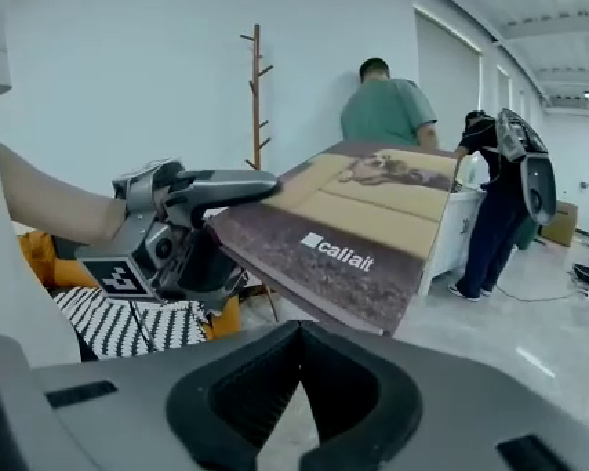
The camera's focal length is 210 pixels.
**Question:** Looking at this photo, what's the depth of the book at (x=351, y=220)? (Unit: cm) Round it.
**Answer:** Around 15 cm.

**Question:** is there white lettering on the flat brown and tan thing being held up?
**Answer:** yes, there is

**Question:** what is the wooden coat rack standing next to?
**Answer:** it's standing next to the plain white wall.

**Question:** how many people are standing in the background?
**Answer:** there are two people standing back there.

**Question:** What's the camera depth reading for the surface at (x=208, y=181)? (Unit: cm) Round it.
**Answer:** Around 18 cm.

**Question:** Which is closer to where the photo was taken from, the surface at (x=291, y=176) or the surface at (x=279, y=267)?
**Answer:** The surface at (x=279, y=267).

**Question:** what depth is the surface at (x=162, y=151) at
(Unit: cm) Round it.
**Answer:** Around 106 cm.

